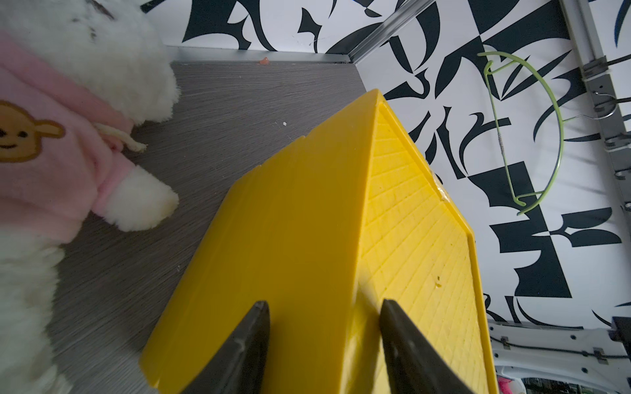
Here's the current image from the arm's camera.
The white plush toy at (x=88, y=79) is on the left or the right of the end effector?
The white plush toy at (x=88, y=79)? left.

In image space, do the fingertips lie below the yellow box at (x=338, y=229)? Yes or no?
Yes.

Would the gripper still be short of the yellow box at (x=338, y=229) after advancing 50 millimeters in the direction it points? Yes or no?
no

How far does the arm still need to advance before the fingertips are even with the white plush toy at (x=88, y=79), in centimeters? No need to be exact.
10 centimeters along the approach axis.

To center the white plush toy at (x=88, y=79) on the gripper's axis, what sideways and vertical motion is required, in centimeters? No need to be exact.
It's 16 centimeters to the left and 8 centimeters up.

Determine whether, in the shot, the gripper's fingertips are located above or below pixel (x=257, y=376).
The gripper's fingertips appear above pixel (x=257, y=376) in the shot.

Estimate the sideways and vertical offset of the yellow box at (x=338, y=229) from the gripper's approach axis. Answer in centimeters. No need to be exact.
To line the gripper up with the yellow box at (x=338, y=229) in its own frame, it should move 1 centimeter to the right and 3 centimeters up.

